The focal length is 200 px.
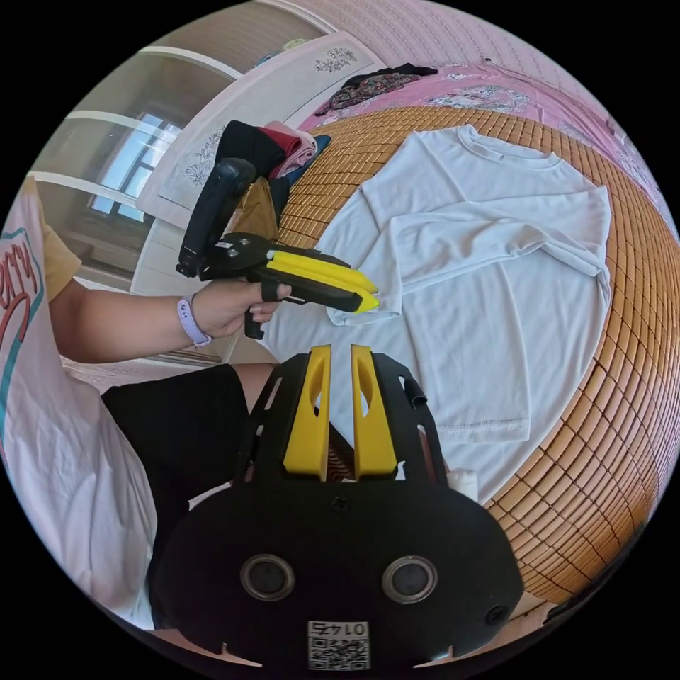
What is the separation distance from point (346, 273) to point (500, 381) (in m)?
0.186

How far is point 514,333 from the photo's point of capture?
0.160 metres

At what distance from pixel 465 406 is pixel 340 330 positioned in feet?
0.626

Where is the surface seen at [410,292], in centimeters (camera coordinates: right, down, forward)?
(8.8, -6.7, 23.6)

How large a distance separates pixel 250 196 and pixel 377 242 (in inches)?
16.93

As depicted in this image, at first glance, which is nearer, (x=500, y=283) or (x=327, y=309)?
(x=500, y=283)

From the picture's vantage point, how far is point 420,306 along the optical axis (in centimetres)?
22.6

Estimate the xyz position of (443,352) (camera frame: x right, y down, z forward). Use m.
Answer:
(0.114, 0.007, 0.203)

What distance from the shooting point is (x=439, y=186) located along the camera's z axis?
0.229 metres

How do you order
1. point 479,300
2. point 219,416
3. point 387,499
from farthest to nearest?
point 219,416 → point 479,300 → point 387,499

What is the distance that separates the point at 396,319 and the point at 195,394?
0.341 m

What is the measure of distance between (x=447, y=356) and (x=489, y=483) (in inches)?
5.98

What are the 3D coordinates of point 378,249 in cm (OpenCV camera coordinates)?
(5.5, -14.2, 27.0)

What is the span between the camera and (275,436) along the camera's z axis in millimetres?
66

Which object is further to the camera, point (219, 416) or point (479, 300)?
point (219, 416)

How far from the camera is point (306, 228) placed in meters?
0.381

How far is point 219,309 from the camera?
0.548 ft

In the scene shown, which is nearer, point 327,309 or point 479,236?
point 479,236

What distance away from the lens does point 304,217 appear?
397mm

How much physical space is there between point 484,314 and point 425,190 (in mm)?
224

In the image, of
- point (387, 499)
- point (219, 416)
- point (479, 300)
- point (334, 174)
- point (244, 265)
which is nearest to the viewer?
point (387, 499)

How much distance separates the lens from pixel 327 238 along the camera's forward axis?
1.100ft

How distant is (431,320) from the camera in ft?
0.709
